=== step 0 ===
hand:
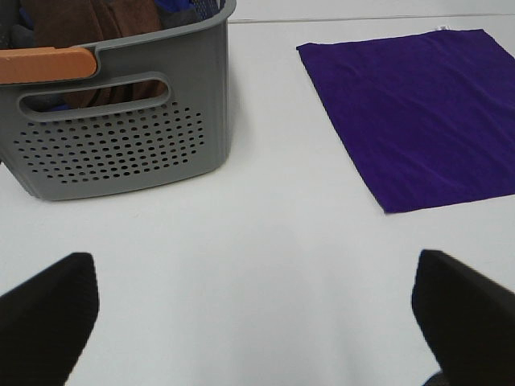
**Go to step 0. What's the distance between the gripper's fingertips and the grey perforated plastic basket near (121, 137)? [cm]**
29.2 centimeters

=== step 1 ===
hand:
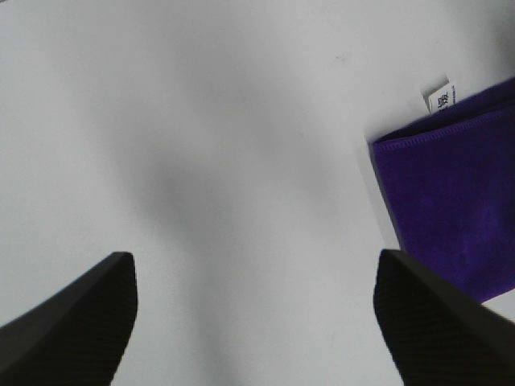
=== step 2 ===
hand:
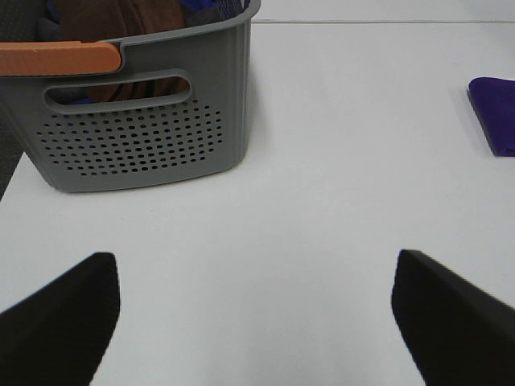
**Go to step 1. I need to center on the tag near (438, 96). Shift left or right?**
Right

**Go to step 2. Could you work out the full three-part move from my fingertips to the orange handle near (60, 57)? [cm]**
Left: 13.5 centimeters, up: 5.0 centimeters, forward: 19.5 centimeters

